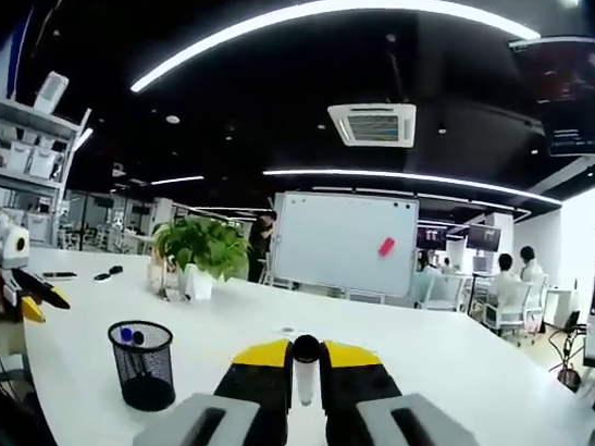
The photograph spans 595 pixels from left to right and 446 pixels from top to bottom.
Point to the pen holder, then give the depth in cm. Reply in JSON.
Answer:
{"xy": [141, 361], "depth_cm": 17.6}

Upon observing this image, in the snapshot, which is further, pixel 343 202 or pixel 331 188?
pixel 331 188

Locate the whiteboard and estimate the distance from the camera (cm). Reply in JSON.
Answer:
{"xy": [342, 245], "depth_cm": 142.3}

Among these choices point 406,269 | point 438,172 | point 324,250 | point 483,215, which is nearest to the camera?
point 406,269

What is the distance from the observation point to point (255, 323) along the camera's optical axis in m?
0.611

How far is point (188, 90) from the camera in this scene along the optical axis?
235.6 cm

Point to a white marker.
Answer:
(307, 373)

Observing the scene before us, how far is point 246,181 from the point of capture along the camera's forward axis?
5321 millimetres

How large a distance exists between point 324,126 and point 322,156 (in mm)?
898

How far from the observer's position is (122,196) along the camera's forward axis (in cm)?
472.4

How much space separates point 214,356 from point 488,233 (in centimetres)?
361.3

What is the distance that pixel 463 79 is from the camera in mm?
1481

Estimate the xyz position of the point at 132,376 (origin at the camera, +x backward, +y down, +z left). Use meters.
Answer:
(-0.168, 0.175, 0.195)

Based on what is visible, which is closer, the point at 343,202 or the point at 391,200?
the point at 391,200

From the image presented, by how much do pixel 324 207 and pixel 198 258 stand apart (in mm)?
967

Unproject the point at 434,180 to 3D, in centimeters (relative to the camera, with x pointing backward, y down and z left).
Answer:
(-387.0, -88.2, -266.9)

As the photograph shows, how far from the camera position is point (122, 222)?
4.571 m

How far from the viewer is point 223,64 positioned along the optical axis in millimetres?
1956

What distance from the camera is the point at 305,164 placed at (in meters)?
4.282

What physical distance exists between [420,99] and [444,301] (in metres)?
2.259
